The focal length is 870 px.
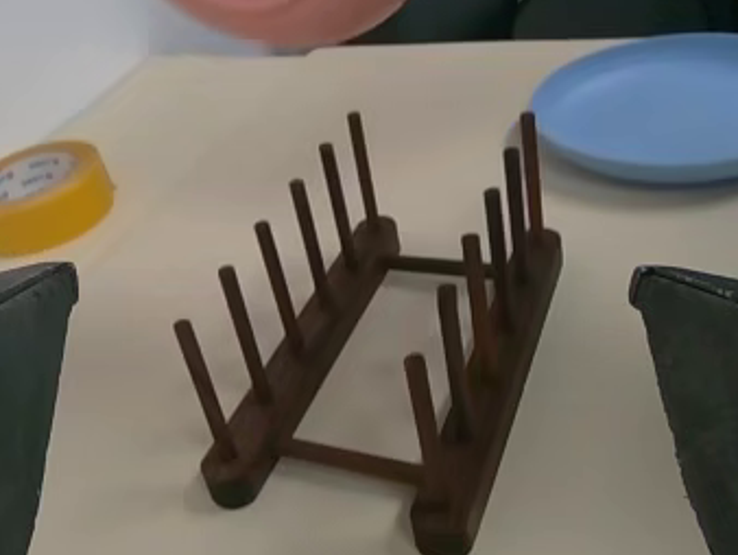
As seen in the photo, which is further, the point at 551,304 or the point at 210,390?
the point at 551,304

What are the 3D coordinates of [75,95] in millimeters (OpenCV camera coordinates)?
(-266, -166, 751)

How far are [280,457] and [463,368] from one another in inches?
3.76

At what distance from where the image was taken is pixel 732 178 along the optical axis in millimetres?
491

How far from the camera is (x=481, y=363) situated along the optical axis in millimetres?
371

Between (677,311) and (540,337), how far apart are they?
32.6 cm

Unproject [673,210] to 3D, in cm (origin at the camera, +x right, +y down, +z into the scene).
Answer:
(16.7, -3.7, 48.9)

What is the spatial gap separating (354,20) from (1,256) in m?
0.35

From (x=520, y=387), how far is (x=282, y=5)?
0.20 meters

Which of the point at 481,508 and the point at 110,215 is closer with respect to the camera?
the point at 481,508

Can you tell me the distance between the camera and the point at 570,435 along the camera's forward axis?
14.67 inches

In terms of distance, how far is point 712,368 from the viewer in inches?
3.64

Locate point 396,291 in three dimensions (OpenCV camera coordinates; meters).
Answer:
(0.014, 0.007, 0.471)

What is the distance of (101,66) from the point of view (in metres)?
0.77

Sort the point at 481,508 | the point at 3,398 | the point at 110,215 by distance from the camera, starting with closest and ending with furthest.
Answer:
the point at 3,398 → the point at 481,508 → the point at 110,215

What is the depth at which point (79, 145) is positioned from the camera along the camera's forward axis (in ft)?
2.04

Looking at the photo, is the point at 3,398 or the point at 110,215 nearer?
the point at 3,398

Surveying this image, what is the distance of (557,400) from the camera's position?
38.9 cm

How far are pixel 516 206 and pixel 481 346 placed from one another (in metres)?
0.09

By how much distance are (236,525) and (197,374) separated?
0.07 metres

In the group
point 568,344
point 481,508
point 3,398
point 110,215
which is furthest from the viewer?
point 110,215

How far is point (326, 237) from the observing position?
529mm

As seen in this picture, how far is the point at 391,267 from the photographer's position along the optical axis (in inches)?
19.12
